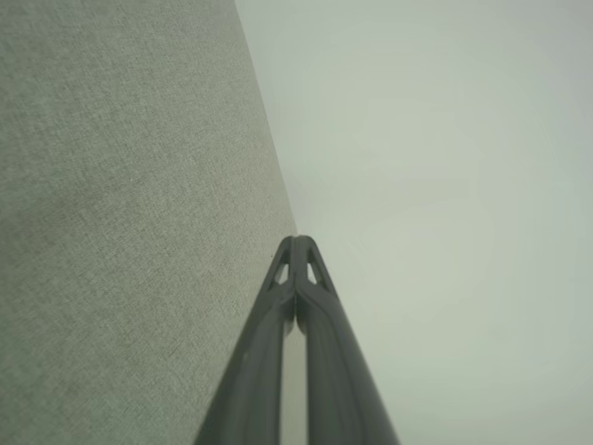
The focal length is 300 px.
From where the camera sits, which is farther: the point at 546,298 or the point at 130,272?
the point at 546,298

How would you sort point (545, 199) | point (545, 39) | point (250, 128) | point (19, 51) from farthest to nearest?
point (545, 199)
point (545, 39)
point (250, 128)
point (19, 51)

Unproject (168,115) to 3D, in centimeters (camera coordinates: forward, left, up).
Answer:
(17.2, 7.5, 6.3)

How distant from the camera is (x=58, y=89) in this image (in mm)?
114

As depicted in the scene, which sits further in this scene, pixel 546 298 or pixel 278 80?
pixel 546 298

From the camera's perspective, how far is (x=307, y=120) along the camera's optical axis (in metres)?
0.577

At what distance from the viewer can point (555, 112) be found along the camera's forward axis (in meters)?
0.479

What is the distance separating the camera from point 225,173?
22.6cm

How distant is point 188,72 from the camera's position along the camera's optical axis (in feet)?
0.624

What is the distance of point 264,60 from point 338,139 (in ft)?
0.657

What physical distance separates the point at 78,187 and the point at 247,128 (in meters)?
0.165

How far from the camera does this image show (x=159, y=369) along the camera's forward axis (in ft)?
0.508

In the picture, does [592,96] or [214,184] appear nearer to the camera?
[214,184]

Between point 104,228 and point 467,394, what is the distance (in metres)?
0.986

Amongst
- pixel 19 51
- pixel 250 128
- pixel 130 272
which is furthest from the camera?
pixel 250 128

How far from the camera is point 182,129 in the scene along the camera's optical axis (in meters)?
0.181

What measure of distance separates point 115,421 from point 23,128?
0.128 meters

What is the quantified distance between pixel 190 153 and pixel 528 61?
0.550 m

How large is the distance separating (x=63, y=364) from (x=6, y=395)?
0.064 feet

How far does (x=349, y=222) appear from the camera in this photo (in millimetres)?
673

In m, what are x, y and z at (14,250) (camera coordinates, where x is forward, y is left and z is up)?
(0.100, 0.098, -0.010)

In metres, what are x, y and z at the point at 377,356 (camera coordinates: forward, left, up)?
(0.859, -0.226, -0.377)

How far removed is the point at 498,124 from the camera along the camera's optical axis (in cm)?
51.2
